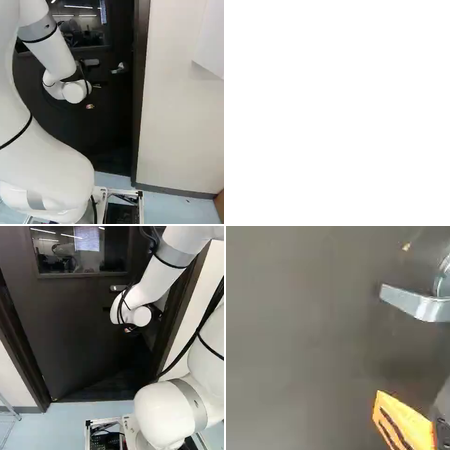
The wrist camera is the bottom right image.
Operator: how far the surface at 328,443 from the surface at 421,300
I need it in cm.
Robot: About 28.1 centimeters.
Operator: Which of the two, the surface at 406,425 or the surface at 421,300, is further from the camera?
Robot: The surface at 421,300.
Operator: Can you estimate how far the surface at 421,273 is from the surface at 409,270? I need it in cm.
Robot: About 1.5 centimeters.
Operator: Please report the distance between the lens and the surface at 409,270. I need it in cm.
Robot: About 25.0 centimeters.
Operator: Determine whether the surface at 328,443 or the surface at 269,296 is closer to the camera.
Robot: The surface at 269,296.
